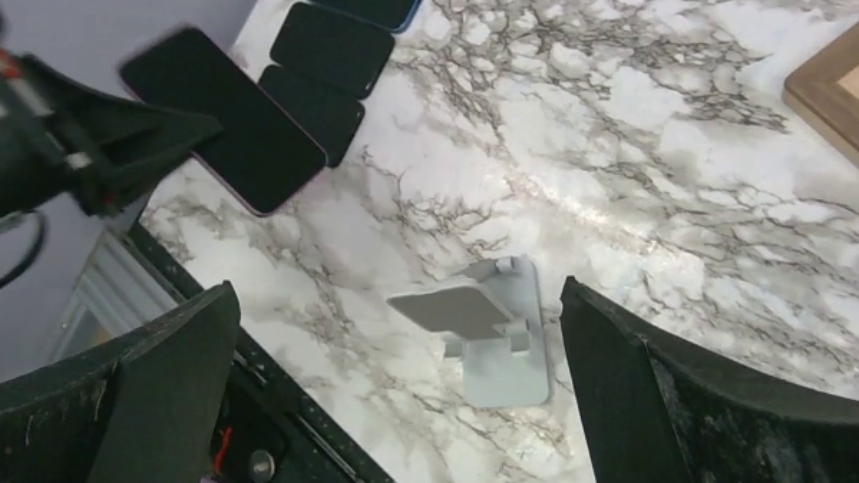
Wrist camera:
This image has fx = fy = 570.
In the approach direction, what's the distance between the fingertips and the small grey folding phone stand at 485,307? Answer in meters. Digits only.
0.103
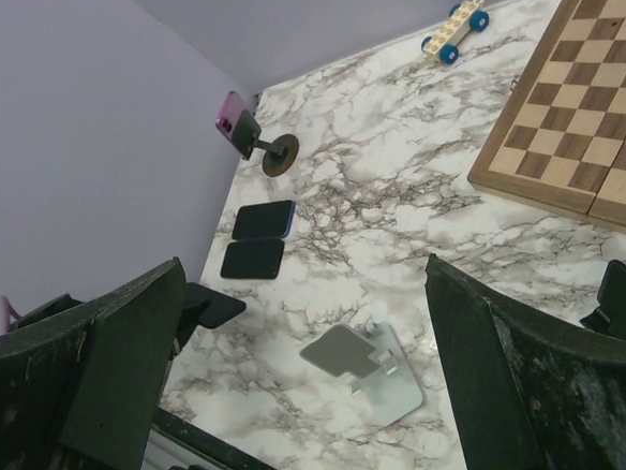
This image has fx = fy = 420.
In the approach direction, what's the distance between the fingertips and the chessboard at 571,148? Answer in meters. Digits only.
0.264
